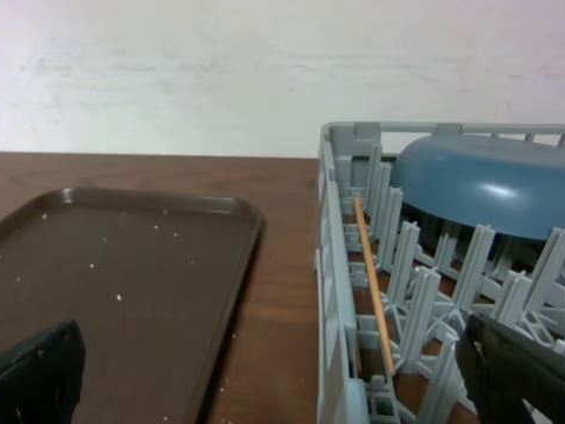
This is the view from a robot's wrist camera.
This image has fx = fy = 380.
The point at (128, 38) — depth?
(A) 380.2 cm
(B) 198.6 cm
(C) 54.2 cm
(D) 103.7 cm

C

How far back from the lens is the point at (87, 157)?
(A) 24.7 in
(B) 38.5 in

A

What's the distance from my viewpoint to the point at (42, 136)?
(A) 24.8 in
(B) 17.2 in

A

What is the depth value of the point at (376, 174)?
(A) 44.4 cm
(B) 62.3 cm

A

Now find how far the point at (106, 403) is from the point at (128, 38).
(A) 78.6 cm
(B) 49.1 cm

B

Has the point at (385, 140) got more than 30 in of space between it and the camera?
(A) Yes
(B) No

B

